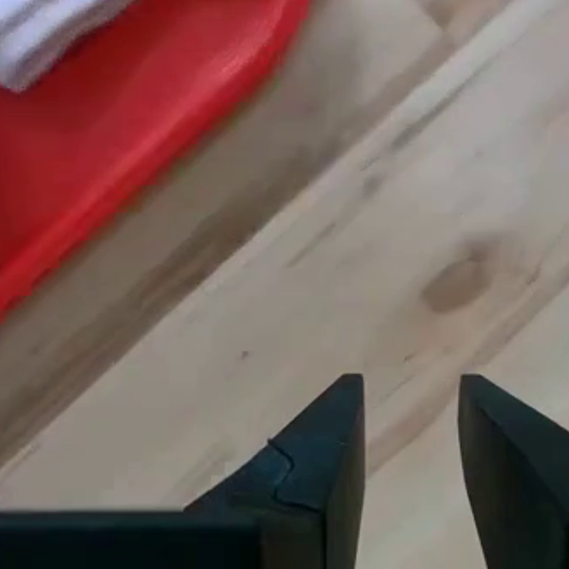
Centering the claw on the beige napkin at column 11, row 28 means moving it 132mm to the left and 80mm up.
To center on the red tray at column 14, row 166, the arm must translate left.
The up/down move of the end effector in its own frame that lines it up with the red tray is 34mm up.
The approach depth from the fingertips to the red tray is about 115mm.
